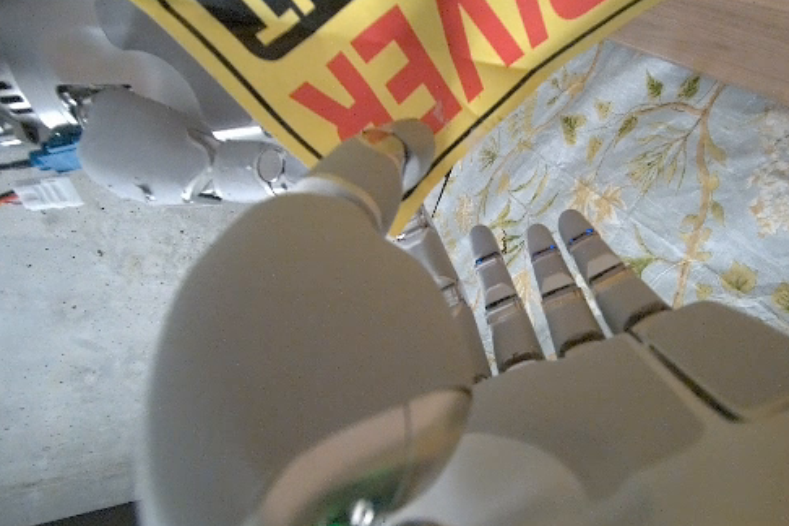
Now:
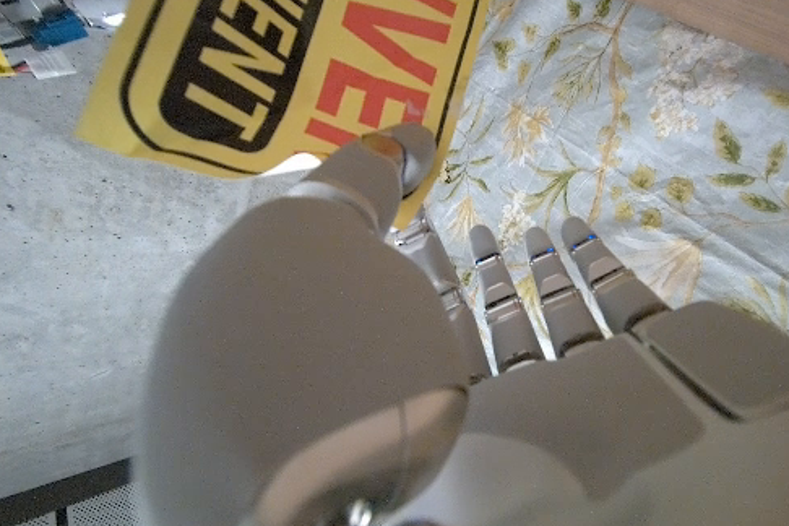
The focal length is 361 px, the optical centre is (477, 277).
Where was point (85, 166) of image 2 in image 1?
[167, 218]
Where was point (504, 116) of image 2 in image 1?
[569, 191]
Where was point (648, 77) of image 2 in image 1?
[747, 164]
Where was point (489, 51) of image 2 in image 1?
[557, 125]
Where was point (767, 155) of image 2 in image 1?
out of view
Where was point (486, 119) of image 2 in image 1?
[549, 192]
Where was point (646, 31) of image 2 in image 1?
[744, 115]
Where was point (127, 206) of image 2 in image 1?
[198, 255]
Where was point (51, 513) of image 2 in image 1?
out of view
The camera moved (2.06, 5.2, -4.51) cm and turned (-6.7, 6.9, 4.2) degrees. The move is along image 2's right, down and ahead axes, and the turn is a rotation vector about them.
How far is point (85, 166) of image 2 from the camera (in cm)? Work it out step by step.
In image 1: (167, 218)
Lens distortion: small, but non-square pixels can throw off triangulation
Depth by eye: about 67.2 cm
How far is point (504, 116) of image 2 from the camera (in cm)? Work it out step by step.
In image 1: (569, 191)
Lens distortion: small, but non-square pixels can throw off triangulation
Depth by eye: about 61.6 cm
